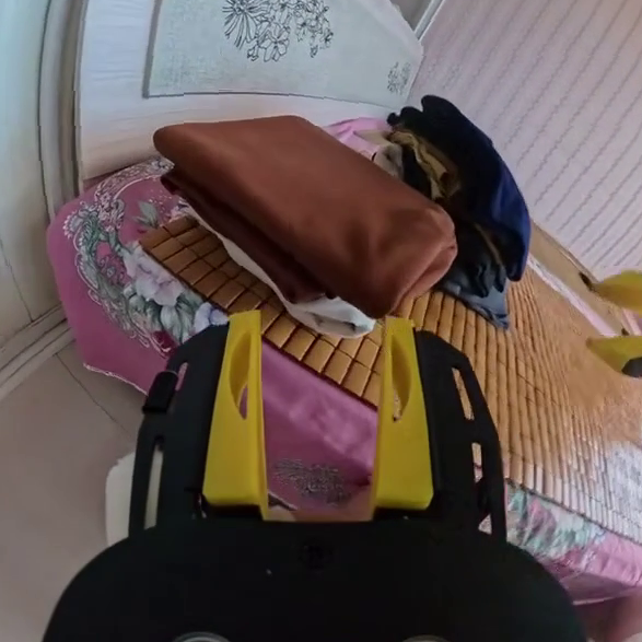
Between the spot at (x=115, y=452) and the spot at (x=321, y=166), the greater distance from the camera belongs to the spot at (x=115, y=452).
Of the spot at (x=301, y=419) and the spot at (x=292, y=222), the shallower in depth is the spot at (x=292, y=222).
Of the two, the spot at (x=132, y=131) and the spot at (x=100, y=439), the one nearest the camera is the spot at (x=132, y=131).
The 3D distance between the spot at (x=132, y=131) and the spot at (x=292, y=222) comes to 20.2 in.
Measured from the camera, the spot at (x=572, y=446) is 20.4 in away.
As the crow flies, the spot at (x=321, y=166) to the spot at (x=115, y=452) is 38.0 in.
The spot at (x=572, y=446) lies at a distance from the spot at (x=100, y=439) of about 50.7 in.
